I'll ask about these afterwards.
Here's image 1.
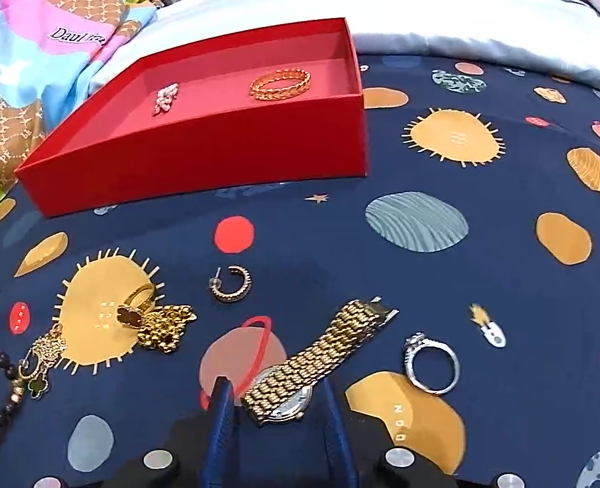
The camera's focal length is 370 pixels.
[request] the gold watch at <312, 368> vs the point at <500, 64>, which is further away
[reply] The point at <500, 64>.
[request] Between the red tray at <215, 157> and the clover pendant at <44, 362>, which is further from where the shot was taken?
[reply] The red tray.
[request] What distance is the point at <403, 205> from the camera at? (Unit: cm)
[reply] 18.3 cm.
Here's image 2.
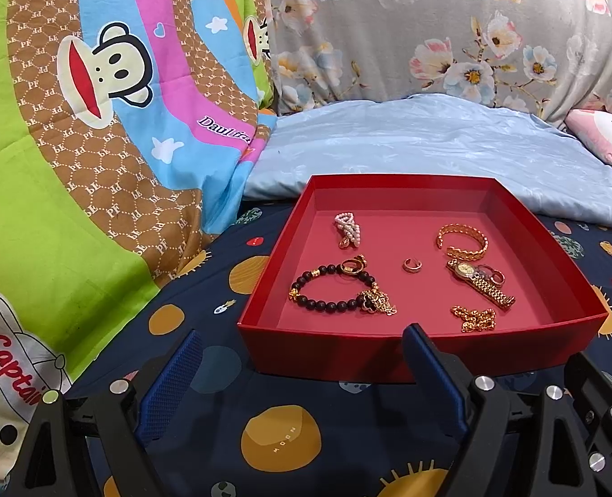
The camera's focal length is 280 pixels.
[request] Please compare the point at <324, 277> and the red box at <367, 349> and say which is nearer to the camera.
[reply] The red box at <367, 349>.
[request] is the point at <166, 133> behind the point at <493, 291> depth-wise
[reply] Yes.
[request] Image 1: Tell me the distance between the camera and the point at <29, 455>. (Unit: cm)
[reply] 11.3 cm.
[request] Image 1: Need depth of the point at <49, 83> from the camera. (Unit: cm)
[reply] 37.6 cm.
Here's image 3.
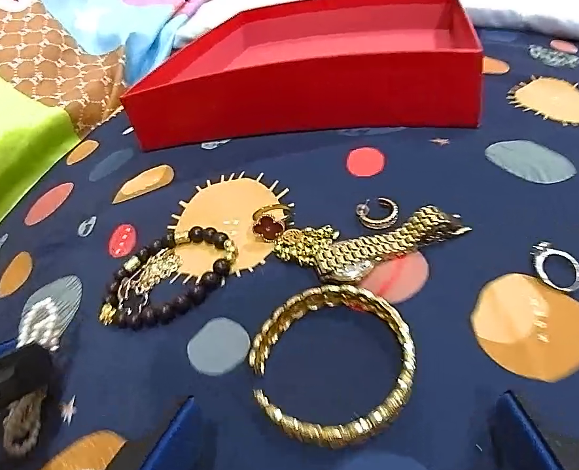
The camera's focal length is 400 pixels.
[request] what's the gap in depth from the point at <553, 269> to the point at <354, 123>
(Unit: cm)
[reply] 10.4 cm.
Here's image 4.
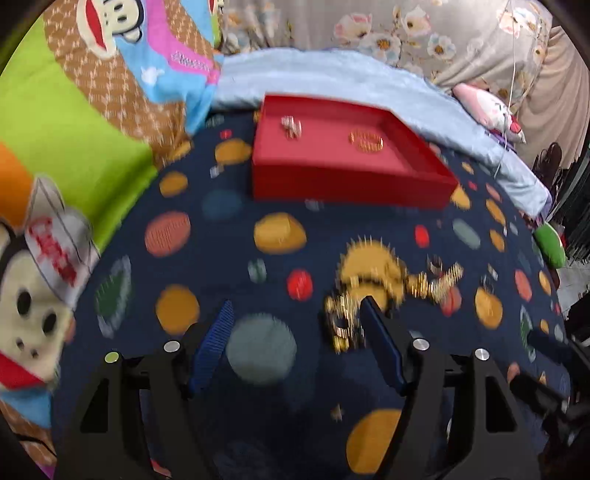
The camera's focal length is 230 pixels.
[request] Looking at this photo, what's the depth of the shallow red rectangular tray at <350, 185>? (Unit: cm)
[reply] 21.5 cm.
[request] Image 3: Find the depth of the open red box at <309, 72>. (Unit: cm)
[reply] 22.2 cm.
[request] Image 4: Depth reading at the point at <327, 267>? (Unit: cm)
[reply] 18.5 cm.
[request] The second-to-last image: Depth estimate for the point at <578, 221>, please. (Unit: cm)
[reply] 15.0 cm.
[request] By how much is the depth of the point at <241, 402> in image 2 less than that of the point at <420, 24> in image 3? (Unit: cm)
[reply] 23.3 cm.
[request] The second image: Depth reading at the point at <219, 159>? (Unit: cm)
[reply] 38.5 cm.
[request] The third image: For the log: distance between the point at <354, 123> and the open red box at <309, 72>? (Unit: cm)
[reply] 4.3 cm.
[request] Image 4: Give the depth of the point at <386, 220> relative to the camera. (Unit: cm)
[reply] 22.4 cm.
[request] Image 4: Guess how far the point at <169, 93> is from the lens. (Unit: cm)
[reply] 29.0 cm.
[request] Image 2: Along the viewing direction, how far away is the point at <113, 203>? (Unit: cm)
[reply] 25.4 cm.
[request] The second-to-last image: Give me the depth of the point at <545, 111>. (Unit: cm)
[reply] 22.3 cm.
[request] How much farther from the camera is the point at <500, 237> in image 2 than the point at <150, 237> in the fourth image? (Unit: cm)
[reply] 7.4 cm.
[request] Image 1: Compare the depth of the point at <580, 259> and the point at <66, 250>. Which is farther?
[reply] The point at <66, 250>.
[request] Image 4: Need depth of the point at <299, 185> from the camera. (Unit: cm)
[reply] 21.4 cm.
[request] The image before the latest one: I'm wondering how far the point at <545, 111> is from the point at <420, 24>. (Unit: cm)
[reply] 21.8 cm.
